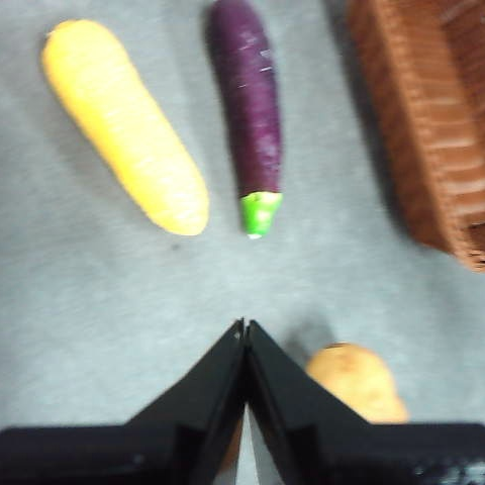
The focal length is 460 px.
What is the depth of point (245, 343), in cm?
11.4
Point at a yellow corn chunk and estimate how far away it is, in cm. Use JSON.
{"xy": [94, 80], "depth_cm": 24.9}
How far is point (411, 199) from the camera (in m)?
0.37
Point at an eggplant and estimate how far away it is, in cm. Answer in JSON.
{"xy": [240, 51], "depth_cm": 30.7}
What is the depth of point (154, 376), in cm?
26.3
